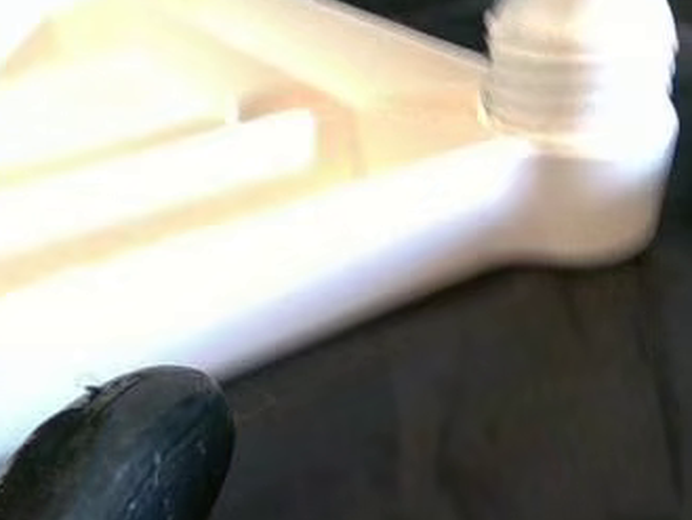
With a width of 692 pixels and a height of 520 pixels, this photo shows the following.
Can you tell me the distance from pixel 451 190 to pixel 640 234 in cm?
5.4

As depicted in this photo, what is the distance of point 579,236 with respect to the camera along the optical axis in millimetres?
208

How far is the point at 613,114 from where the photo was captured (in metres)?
0.195

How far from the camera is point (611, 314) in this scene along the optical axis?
19.5cm

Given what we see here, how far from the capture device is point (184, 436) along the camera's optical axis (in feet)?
0.278

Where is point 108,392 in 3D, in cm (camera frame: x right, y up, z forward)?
(-2.4, -1.4, 8.9)

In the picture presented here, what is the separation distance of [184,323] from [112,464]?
99mm

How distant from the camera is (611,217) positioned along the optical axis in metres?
0.206

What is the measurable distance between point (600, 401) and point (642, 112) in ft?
0.233

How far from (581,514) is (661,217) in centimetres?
10.6

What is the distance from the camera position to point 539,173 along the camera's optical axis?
20.1cm

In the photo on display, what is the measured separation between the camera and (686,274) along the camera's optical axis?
0.669ft

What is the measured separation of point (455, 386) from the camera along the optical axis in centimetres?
18.2

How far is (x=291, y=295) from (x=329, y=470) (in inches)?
1.54

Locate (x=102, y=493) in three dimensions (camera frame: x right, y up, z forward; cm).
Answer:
(-2.0, -1.9, 7.0)

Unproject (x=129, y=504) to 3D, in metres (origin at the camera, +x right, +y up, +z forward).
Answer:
(-0.018, -0.021, 0.072)

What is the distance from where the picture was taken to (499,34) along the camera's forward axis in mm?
202
